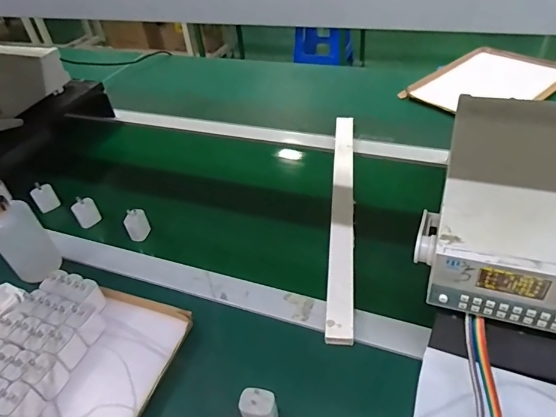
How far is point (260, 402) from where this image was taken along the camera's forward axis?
496 millimetres

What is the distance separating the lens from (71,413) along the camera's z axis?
0.57m

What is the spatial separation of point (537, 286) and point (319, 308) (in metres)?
0.30

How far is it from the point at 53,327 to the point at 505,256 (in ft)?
1.88

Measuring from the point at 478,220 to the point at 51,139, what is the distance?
0.93 meters

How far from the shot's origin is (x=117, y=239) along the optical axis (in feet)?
2.86

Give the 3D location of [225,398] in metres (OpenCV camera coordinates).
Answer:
(-0.069, 0.252, 0.564)

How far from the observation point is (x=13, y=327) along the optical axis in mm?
594

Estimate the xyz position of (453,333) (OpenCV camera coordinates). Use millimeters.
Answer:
(215, 152, 515)

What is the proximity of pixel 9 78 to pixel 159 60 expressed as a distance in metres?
0.54

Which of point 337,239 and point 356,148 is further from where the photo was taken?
point 356,148

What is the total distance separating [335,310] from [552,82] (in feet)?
2.97

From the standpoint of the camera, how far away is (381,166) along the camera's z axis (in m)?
0.90

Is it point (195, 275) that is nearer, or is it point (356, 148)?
point (195, 275)

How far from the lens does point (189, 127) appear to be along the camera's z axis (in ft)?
3.76

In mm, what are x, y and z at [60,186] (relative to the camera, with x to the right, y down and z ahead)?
(-531, -56, 1031)

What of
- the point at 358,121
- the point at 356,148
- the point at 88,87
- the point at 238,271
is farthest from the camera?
the point at 358,121

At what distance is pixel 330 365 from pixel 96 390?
32.9 cm

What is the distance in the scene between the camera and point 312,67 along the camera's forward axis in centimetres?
134.5

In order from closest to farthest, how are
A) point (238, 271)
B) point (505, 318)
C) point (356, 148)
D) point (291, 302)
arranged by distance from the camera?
1. point (505, 318)
2. point (291, 302)
3. point (238, 271)
4. point (356, 148)

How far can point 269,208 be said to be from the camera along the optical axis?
1.15m

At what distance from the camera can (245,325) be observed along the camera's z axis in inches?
23.48

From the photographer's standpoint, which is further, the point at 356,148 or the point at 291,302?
the point at 356,148
